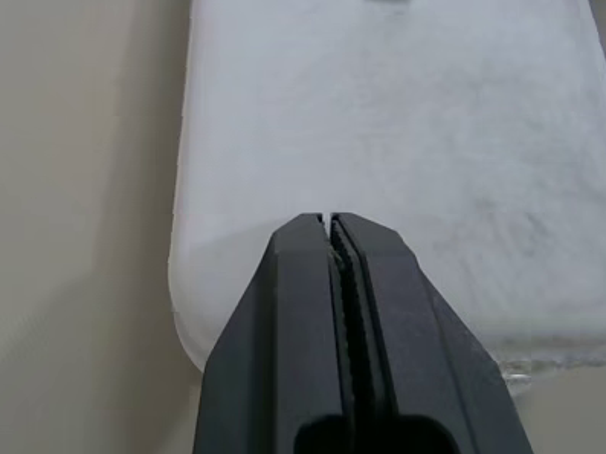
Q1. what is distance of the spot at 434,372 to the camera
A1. 2.5 inches.

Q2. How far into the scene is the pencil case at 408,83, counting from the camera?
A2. 4.4 inches.

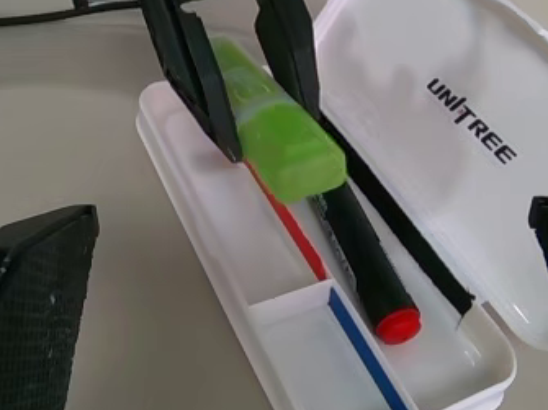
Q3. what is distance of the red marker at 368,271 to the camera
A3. 9.2 inches.

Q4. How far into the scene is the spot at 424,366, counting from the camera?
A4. 9.0 inches.

